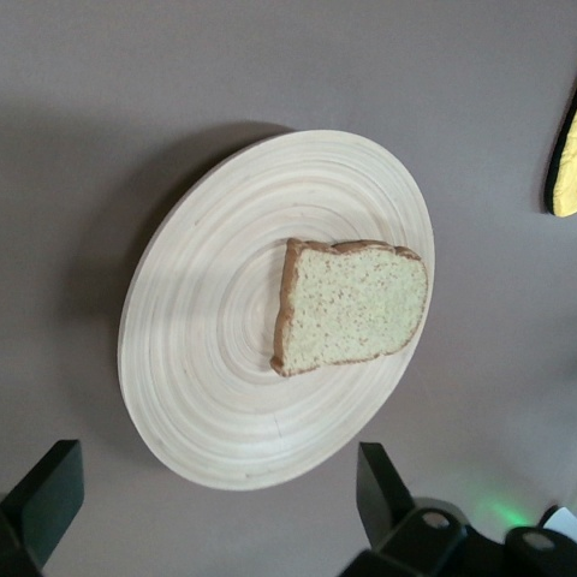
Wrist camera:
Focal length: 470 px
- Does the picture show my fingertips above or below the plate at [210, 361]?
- Below
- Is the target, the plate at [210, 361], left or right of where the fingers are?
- Left
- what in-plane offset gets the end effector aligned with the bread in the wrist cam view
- 10.1 centimetres right, 3.0 centimetres up
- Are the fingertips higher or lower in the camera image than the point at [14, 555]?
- Higher
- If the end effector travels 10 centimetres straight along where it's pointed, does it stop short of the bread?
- Yes
